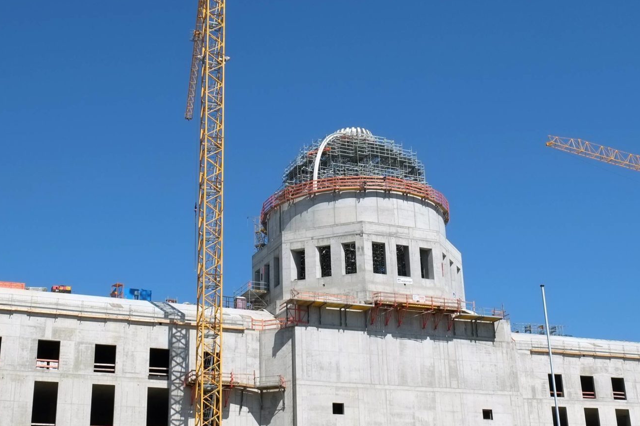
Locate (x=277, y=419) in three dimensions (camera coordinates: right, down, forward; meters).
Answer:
(-2.84, 14.03, 66.76)

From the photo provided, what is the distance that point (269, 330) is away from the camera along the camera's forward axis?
70.0m

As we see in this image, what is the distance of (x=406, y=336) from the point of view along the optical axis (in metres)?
70.6

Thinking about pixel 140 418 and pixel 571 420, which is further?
pixel 571 420

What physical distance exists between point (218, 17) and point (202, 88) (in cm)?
557

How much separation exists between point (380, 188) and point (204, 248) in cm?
1456

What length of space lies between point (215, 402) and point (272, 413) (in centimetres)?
433

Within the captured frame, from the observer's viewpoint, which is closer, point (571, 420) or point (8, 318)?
point (8, 318)

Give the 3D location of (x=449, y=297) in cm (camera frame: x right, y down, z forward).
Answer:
(992, 645, 7459)

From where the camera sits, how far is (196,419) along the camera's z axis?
6485cm

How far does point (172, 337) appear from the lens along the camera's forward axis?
67809 mm

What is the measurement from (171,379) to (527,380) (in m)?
28.7

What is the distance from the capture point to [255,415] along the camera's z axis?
221ft

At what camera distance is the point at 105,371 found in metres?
65.5

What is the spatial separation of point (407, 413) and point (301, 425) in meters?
7.90

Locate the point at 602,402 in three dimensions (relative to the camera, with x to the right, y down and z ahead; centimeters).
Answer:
(2305, 1548, 7963)

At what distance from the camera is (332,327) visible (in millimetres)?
69165

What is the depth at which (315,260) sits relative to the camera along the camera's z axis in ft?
243

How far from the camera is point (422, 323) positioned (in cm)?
7127

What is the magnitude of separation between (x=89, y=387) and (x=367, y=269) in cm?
2137
